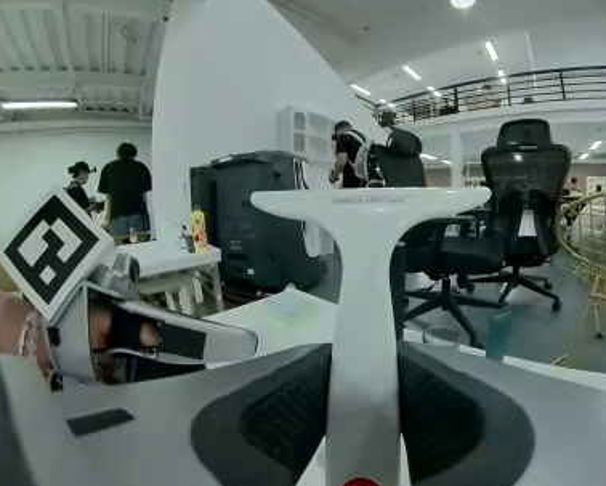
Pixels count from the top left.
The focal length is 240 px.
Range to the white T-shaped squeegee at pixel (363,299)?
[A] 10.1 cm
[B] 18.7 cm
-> [A]
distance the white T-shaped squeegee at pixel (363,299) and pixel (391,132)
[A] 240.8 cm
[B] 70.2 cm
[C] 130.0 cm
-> [C]
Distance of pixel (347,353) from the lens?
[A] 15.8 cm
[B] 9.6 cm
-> [B]
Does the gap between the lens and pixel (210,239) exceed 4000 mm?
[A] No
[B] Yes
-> [A]
